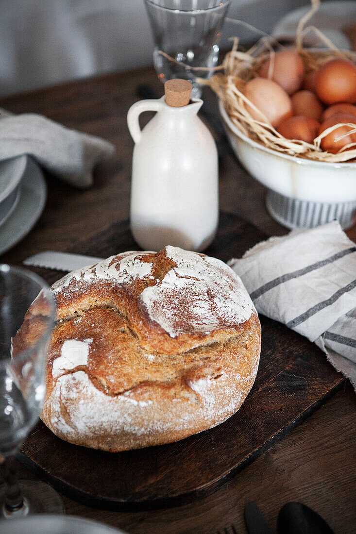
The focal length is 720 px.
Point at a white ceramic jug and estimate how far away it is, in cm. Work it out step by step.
Location: (174, 176)
Edge pixels: (167, 82), (177, 245)
Apparent span = √((177 - 167)² + (245 - 82)²) = 163 px
Actual span ≈ 17.5 cm
Depth = focal length × actual span / apparent span = 720 × 17.5 / 163 = 77.3 cm
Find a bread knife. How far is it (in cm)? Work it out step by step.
Location: (60, 261)
Edge pixels: (24, 260), (100, 261)
Apparent span = √((100 - 24)² + (261 - 260)²) = 76 px
Actual span ≈ 8.6 cm
Depth = focal length × actual span / apparent span = 720 × 8.6 / 76 = 81.5 cm
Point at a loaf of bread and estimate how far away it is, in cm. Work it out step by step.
Location: (147, 348)
Edge pixels: (45, 402), (250, 302)
Apparent span = √((250 - 45)² + (402 - 302)²) = 228 px
Actual span ≈ 21.0 cm
Depth = focal length × actual span / apparent span = 720 × 21.0 / 228 = 66.3 cm
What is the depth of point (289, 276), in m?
0.775
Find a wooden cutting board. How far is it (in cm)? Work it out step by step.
Location: (203, 450)
Edge pixels: (75, 498), (294, 333)
Apparent span = √((294 - 75)² + (498 - 333)²) = 274 px
Actual span ≈ 25.2 cm
Depth = focal length × actual span / apparent span = 720 × 25.2 / 274 = 66.2 cm
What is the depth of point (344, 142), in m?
0.780
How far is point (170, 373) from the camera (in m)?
0.659
